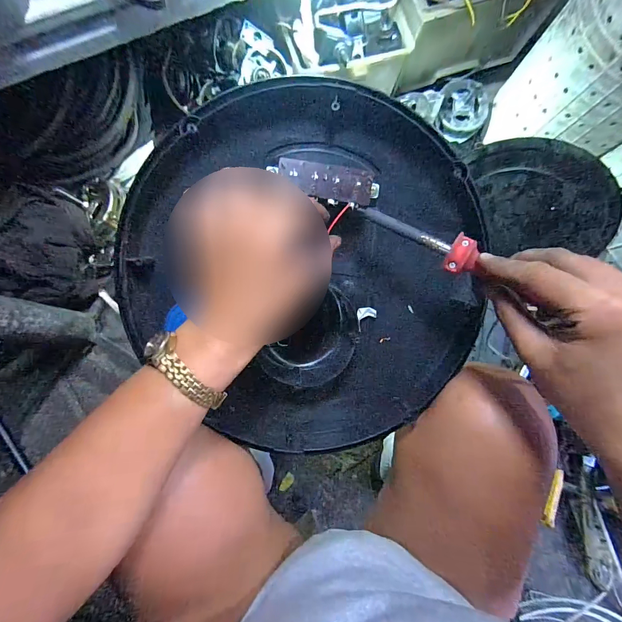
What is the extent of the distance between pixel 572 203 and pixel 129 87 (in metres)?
0.731

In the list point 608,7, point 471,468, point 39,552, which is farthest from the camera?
point 608,7

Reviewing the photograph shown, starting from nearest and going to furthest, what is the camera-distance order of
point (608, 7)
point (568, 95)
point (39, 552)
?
point (39, 552), point (608, 7), point (568, 95)

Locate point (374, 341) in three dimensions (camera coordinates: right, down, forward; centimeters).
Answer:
(6.4, 3.0, 34.4)

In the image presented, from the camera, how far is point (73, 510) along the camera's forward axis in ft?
0.616

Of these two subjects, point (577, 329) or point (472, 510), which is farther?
point (472, 510)

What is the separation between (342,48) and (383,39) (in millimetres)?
78

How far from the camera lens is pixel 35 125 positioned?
0.472 metres

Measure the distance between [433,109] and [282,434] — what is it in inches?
27.47

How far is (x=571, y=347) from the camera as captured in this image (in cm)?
20.0

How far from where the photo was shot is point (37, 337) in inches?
19.52

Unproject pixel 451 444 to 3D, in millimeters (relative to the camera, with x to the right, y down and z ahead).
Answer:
(128, 121, 309)

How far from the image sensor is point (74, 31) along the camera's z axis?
0.362m

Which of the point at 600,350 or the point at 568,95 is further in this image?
the point at 568,95

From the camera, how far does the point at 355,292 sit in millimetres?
343

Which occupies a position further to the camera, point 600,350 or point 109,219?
point 109,219

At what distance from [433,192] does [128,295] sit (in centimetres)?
27.8

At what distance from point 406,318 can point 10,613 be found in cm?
33.2

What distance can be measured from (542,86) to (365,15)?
1.083ft

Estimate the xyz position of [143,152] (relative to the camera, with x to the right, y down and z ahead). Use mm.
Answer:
(-290, -274, 587)

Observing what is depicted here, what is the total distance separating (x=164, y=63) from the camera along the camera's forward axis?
593 millimetres

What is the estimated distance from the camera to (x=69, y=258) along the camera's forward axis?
56.0 cm

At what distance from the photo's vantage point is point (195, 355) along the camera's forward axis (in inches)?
8.64
